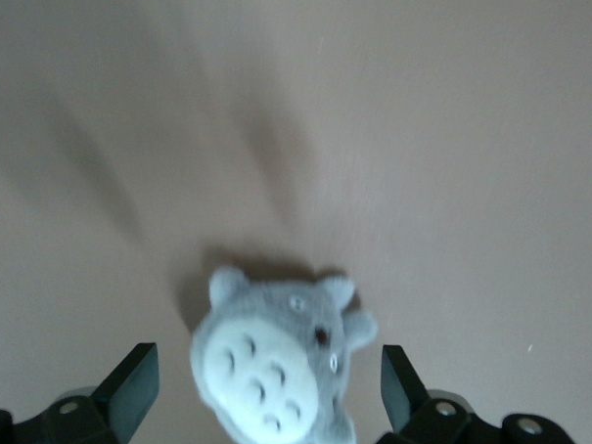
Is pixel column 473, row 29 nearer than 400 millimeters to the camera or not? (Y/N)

Y

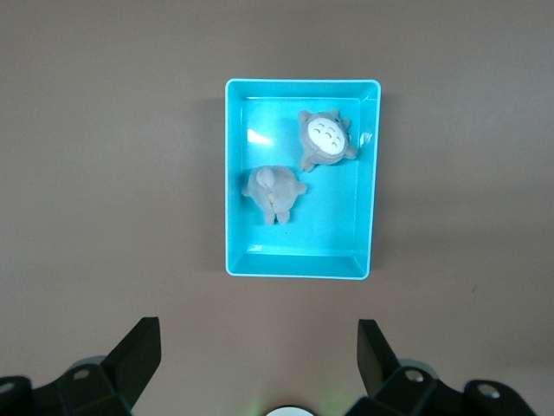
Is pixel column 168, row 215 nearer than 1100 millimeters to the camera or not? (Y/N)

Y

